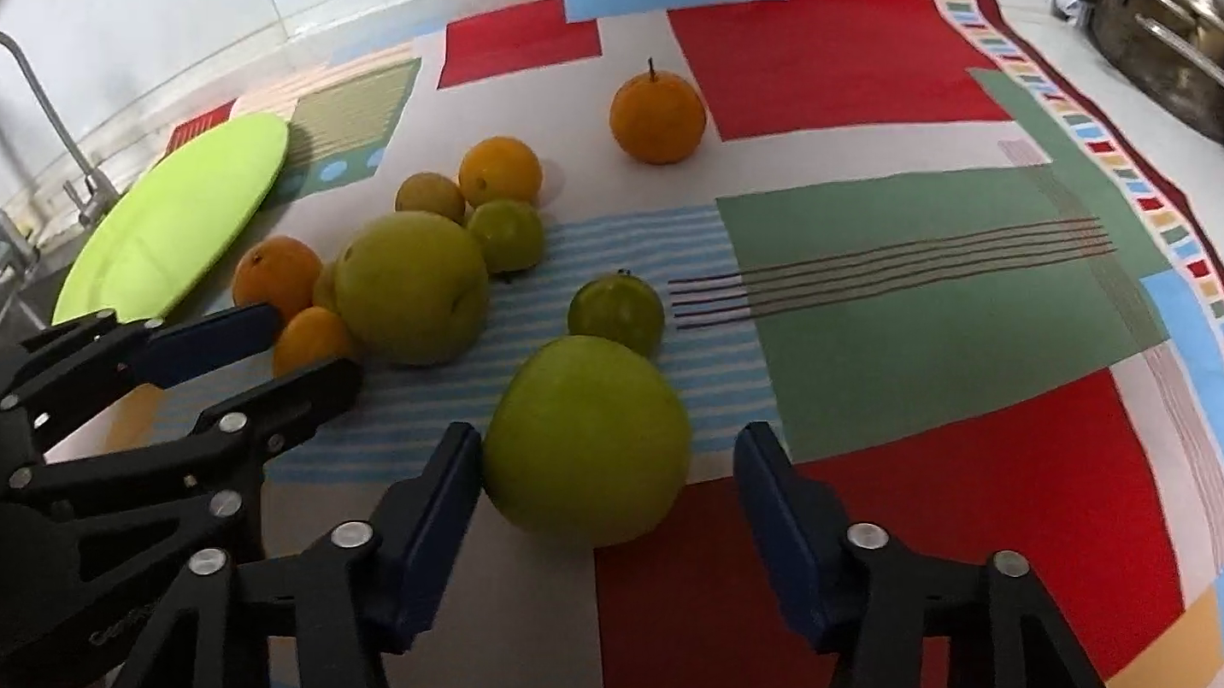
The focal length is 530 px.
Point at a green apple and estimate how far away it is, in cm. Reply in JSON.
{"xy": [589, 442], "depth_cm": 10.1}
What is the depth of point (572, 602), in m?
0.116
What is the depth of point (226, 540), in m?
0.070
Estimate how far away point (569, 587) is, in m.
0.119
